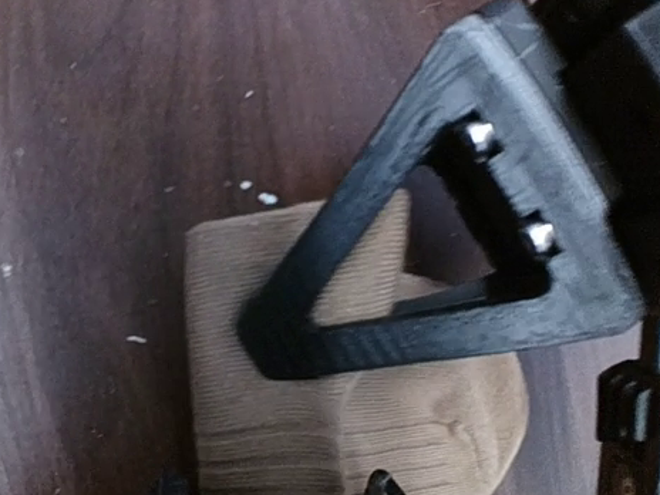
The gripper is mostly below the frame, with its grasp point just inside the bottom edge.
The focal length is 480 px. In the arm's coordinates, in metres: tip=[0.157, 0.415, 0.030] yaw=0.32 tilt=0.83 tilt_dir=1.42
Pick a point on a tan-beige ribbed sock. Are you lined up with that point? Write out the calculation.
Tan-beige ribbed sock: pixel (290, 451)
Spot straight below the gripper: (267, 490)
Offset right in the picture ≈ 0.005 m
Offset up in the picture ≈ 0.009 m
Picture right, in the arm's axes = (cos(yaw), sin(yaw)) = (cos(0.32), sin(0.32)) = (0.949, 0.315)
Picture up, in the arm's axes = (-sin(yaw), cos(yaw)) = (-0.315, 0.949)
Move = offset right · picture right + offset up · picture up = 0.005 · (0.949, 0.315) + 0.009 · (-0.315, 0.949) = (0.002, 0.010) m
New position = tip + move = (0.157, 0.415) + (0.002, 0.010) = (0.159, 0.425) m
Distance to move = √(0.002² + 0.010²) = 0.010 m
Lined up (within 0.02 m)? 0.010 < 0.02, so yes
